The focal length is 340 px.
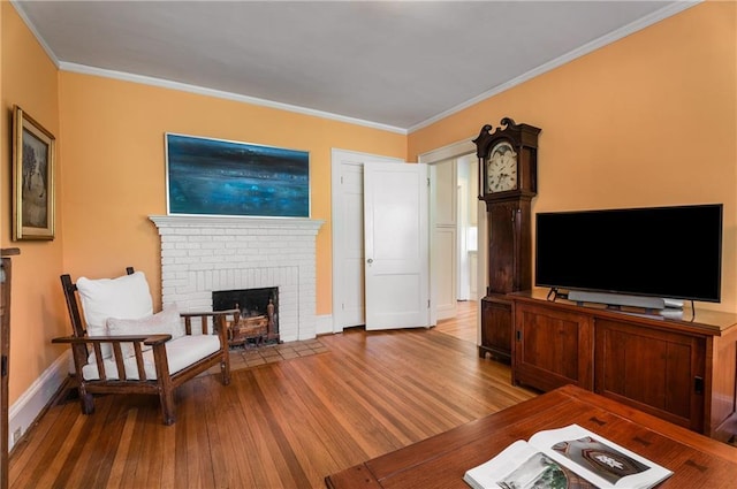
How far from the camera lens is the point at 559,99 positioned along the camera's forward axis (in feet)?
9.26

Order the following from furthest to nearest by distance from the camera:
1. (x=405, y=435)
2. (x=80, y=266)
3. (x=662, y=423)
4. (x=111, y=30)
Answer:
(x=80, y=266)
(x=111, y=30)
(x=405, y=435)
(x=662, y=423)

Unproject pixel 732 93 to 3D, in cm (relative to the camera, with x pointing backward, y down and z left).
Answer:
(-195, -87, -211)

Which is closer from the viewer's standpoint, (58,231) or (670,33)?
(670,33)

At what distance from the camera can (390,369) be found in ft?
9.73

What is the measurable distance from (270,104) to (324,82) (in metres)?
0.81

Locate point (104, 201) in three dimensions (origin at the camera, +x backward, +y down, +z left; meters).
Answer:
(-2.98, -0.38, 2.33)

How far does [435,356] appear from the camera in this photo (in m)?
3.30

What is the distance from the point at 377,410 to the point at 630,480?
1.58m

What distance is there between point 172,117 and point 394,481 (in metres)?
3.54

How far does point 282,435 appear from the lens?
6.56ft

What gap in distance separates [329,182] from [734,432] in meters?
3.76

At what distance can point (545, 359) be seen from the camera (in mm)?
2451

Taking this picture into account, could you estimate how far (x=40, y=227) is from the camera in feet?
7.69

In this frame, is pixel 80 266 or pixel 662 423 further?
pixel 80 266

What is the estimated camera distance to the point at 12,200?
79.6 inches

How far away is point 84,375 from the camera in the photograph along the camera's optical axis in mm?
2172

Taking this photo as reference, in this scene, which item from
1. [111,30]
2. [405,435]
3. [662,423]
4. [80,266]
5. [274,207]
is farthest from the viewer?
[274,207]

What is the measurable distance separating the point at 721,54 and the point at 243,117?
3763 millimetres

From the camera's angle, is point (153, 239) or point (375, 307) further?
point (375, 307)

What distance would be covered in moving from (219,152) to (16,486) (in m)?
2.74

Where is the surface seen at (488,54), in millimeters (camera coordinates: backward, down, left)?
(-2721, -1532, -970)

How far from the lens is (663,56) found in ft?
7.29
